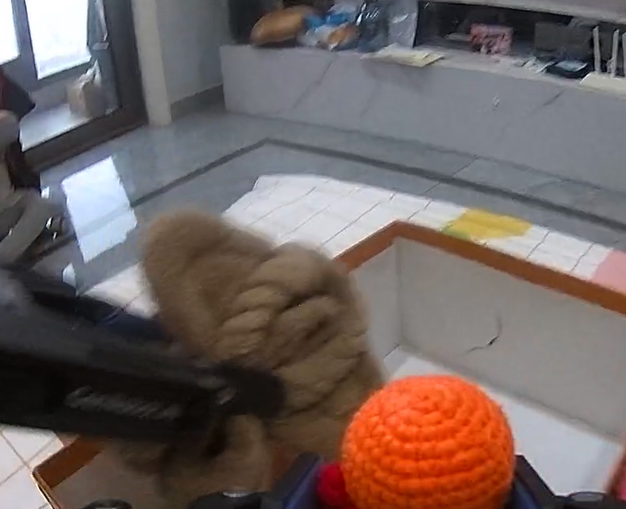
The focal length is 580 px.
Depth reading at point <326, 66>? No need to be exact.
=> 2157 millimetres
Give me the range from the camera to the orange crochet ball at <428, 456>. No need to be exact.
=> 106 millimetres
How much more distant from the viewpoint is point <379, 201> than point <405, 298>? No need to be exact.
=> 267 millimetres
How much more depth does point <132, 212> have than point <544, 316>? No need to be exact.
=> 1452 millimetres
